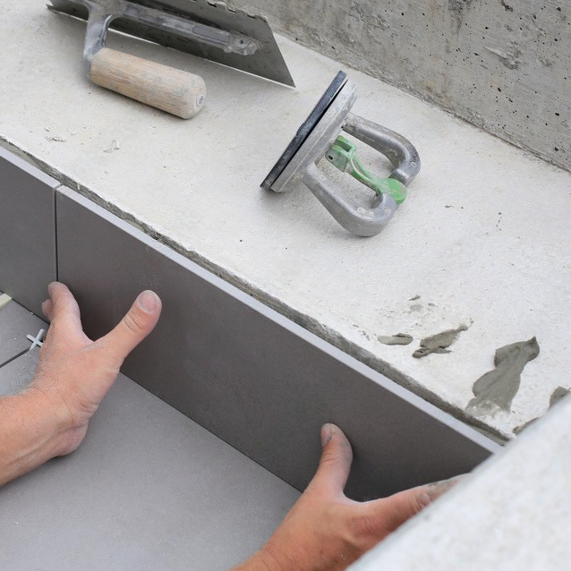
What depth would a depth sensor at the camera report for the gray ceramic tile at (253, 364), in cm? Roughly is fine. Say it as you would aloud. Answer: One hundred twenty centimetres
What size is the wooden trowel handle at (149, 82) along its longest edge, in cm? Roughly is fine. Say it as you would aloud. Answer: Twelve centimetres
